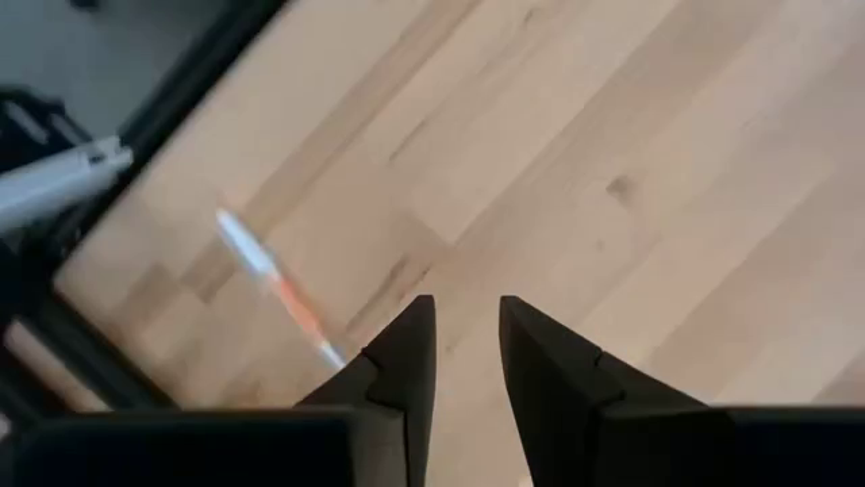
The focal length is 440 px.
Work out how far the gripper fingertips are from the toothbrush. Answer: 22.6 cm
